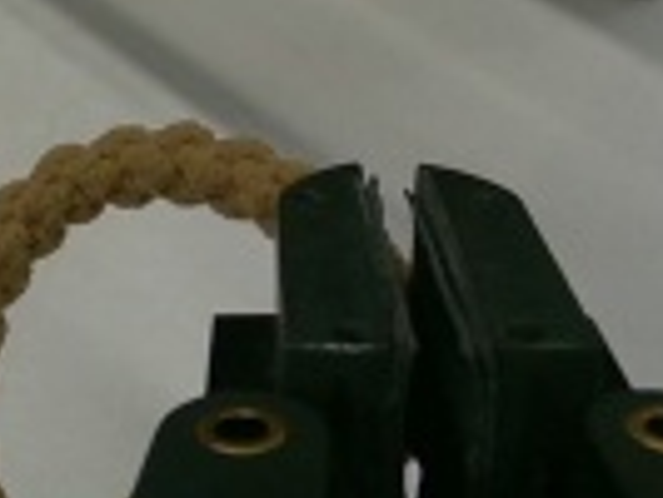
Input: Based on this photo, what's the distance between point (635, 131) and point (32, 7) in centimetres? A rough figure will do.
Output: ~14cm
Input: which is deeper point (147, 82) or point (331, 231)
Output: point (147, 82)
Input: At what distance from the camera does point (635, 131) appear in centimetres? A rough figure will do.
Output: ~21cm
Input: Tell me which of point (152, 400) and point (560, 480) is more distant from the lens.
Output: point (152, 400)
Input: Could you estimate how far point (32, 7) is from the camera in centimetres? A rough figure will do.
Output: ~24cm
